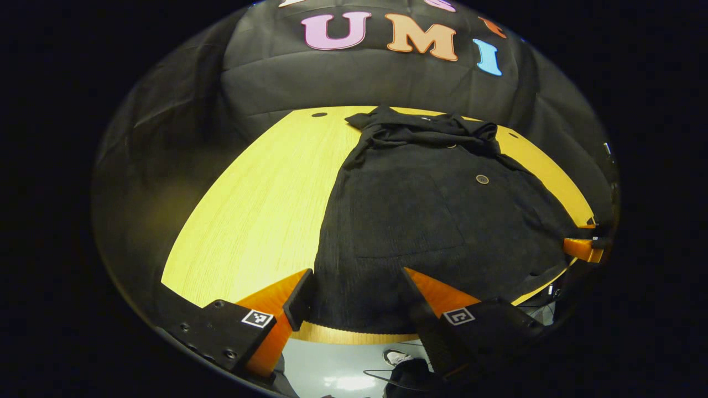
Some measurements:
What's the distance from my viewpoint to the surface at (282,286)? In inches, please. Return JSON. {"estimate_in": 4.2}
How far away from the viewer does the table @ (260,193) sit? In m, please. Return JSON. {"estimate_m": 0.234}
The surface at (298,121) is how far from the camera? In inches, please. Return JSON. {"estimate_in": 19.2}
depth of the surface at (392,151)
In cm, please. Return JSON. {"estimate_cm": 29.2}
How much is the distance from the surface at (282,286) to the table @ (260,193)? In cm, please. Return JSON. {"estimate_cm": 17.5}
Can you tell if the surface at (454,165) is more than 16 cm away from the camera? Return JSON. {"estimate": true}
